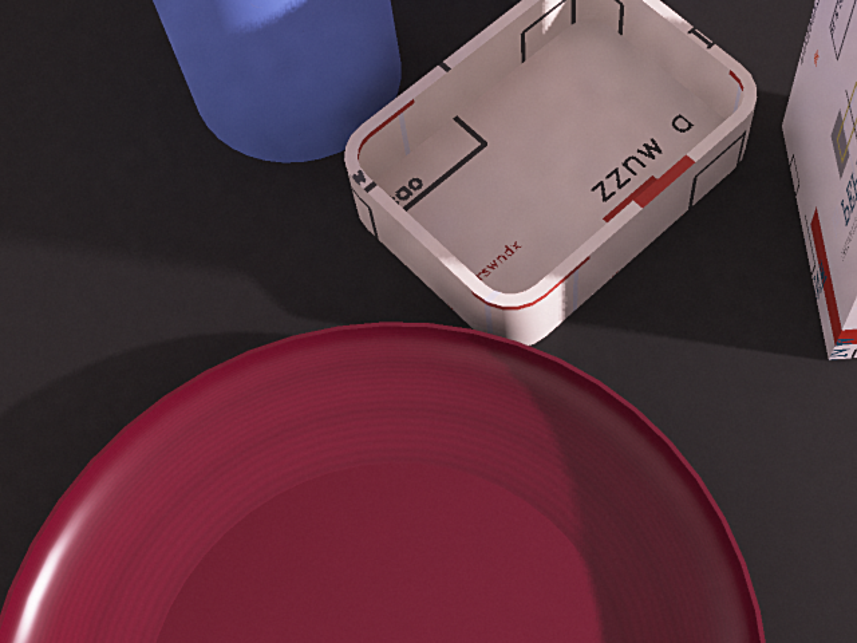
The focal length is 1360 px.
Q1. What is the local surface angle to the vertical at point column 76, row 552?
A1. 59 degrees.

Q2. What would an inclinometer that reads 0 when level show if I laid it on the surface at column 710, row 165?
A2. 90 degrees.

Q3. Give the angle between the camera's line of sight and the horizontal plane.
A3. 64 degrees.

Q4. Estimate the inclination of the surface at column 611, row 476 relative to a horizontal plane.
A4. 24 degrees.

